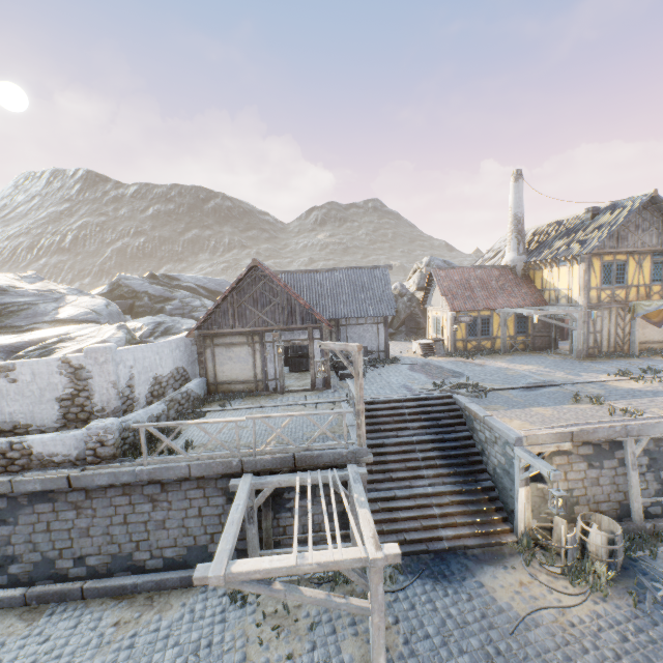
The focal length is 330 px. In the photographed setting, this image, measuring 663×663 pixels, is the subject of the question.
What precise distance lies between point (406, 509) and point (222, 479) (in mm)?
5831

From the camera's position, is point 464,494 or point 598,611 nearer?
point 598,611

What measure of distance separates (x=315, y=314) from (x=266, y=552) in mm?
8521

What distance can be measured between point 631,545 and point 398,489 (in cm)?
659

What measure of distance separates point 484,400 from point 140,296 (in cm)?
2879

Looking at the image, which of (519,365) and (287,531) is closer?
(287,531)

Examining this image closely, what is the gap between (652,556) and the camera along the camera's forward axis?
30.2 feet

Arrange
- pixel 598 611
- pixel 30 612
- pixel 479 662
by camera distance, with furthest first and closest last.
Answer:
pixel 30 612 → pixel 598 611 → pixel 479 662

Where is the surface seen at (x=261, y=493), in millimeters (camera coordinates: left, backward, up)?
(1828, -8664, -4237)

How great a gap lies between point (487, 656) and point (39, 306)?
27.0 meters

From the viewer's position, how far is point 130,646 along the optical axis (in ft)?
24.7

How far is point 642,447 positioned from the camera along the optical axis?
401 inches

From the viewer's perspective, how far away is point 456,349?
851 inches

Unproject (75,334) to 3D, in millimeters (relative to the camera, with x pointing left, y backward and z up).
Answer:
(12605, -16297, -127)

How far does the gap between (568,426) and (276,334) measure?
34.1 feet

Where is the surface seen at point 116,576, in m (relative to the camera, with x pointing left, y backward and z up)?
(5.84, -9.01, -6.66)

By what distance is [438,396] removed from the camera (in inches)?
540

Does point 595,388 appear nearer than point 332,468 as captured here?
No

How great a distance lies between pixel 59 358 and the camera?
9750 mm

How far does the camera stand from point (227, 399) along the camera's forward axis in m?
14.5

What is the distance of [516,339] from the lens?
21.9 m

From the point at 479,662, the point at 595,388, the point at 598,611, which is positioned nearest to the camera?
the point at 479,662

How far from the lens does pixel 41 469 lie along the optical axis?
9.11 m
